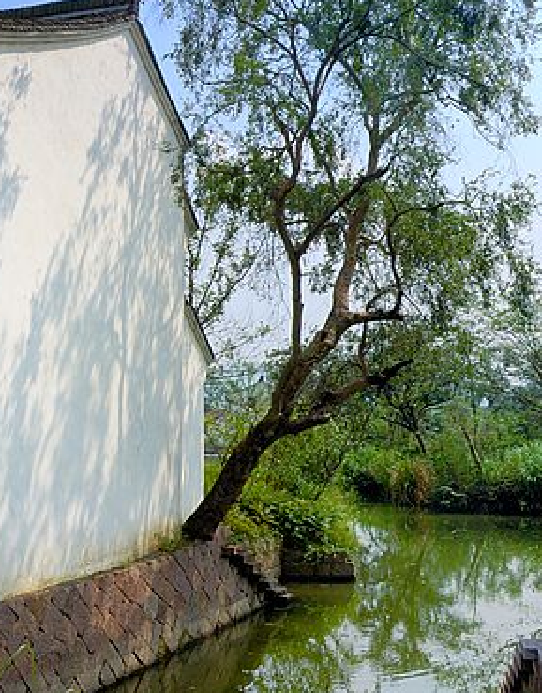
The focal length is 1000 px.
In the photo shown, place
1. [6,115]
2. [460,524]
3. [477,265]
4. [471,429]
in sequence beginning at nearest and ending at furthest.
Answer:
[6,115] → [477,265] → [460,524] → [471,429]

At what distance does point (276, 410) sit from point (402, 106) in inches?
134

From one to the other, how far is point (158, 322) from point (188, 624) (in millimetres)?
3113

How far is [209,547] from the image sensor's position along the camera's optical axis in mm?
11084

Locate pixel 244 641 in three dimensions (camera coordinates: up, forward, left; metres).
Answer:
(-3.08, 10.61, 0.27)

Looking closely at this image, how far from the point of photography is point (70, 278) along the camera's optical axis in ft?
28.7

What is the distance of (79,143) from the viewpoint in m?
9.01

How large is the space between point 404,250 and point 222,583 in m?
4.17

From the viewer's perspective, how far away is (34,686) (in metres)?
7.40

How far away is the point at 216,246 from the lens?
45.1ft

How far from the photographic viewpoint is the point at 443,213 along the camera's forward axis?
10461 mm

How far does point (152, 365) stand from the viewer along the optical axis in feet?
34.6

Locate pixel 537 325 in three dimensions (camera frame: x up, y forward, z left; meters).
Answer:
(0.39, 18.85, -5.04)

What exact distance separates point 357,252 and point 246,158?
1903 millimetres

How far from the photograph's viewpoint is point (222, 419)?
574 inches

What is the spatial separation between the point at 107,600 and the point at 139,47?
5495mm

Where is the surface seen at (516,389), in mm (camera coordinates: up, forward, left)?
(-958, 22235, -5471)

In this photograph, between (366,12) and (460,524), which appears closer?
(366,12)

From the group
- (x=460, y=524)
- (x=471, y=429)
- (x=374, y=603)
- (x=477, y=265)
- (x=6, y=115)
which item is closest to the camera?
(x=6, y=115)

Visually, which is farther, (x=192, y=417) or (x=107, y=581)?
(x=192, y=417)

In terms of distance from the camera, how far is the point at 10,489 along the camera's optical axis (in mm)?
7749

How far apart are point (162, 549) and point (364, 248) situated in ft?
13.0

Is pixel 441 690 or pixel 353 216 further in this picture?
pixel 353 216
